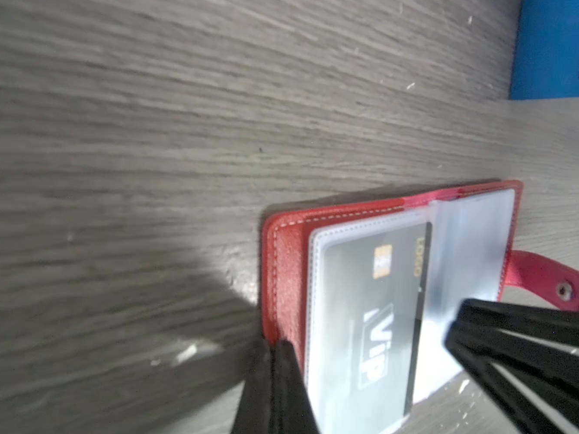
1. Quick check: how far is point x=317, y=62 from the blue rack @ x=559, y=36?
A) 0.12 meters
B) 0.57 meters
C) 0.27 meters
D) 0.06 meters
A) 0.12 meters
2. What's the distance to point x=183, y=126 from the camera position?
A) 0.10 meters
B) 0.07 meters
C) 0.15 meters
B) 0.07 meters
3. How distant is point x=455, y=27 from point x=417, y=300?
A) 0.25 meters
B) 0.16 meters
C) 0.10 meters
C) 0.10 meters
